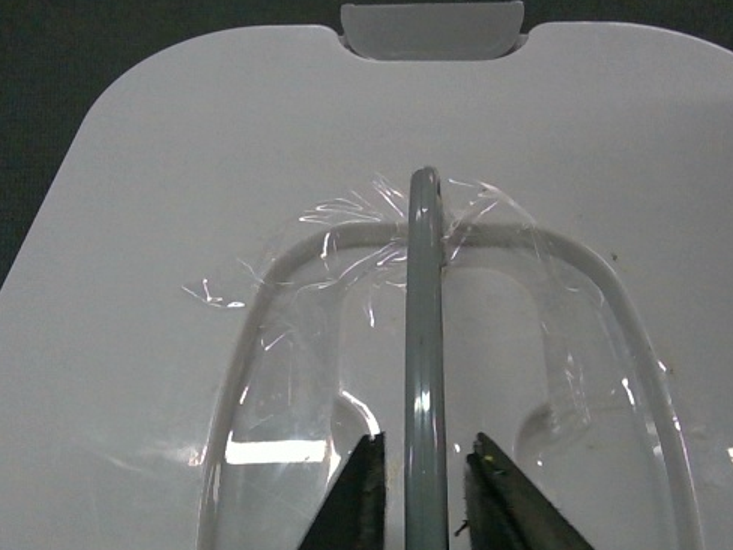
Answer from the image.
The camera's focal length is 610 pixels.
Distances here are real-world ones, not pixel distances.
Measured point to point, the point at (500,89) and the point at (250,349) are 116 millimeters apart.
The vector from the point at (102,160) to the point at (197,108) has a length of 34 millimeters.
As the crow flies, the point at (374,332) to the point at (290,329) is 24 millimeters.
